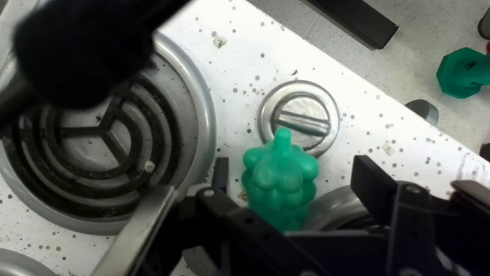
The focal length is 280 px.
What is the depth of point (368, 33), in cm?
72.9
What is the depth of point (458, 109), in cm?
79.7
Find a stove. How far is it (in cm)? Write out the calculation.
Position in the image: (90, 157)
Edge pixels: (25, 203), (208, 91)
Size in pixels = sqrt((208 - 25)**2 + (203 - 91)**2) = 215 px
Real size ~ 13.0 cm
Distance = focal length * real size / size in pixels = 280 * 13.0 / 215 = 16.9 cm
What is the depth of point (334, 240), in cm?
9.3
